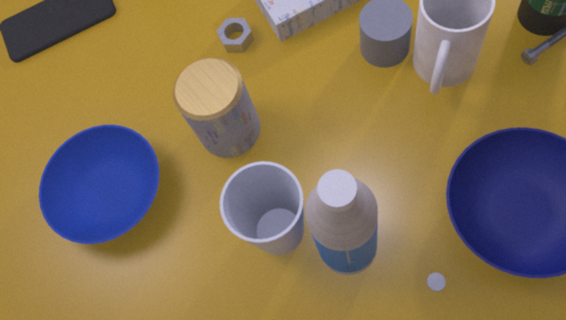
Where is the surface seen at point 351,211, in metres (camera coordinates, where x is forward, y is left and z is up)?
(0.451, -0.054, -0.040)

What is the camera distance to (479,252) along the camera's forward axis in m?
0.564

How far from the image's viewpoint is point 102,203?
0.671 m

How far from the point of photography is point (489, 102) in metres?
0.651

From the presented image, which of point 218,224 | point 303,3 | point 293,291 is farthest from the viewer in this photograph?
point 303,3

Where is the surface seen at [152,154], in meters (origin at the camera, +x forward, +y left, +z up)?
(0.647, 0.147, 0.006)

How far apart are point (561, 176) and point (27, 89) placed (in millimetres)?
654

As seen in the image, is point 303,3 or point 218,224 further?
point 303,3

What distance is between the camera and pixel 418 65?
26.05 inches

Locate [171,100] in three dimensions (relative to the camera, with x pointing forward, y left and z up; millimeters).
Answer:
(713, 139, 74)

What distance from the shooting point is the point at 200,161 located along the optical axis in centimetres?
67.7

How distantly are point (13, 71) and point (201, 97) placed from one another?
0.339 meters

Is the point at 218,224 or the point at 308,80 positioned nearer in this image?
the point at 218,224

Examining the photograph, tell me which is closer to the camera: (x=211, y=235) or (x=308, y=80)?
(x=211, y=235)

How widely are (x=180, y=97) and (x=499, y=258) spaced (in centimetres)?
35.9

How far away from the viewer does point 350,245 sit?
47.7cm

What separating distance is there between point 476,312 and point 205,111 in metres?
0.337

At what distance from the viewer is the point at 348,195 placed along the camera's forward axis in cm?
43.0

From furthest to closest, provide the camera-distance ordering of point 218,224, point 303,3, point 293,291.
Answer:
point 303,3, point 218,224, point 293,291

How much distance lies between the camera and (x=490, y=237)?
0.591 m

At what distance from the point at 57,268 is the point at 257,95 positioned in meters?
0.307

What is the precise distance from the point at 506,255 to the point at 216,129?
0.321m

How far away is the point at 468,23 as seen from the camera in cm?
65.0
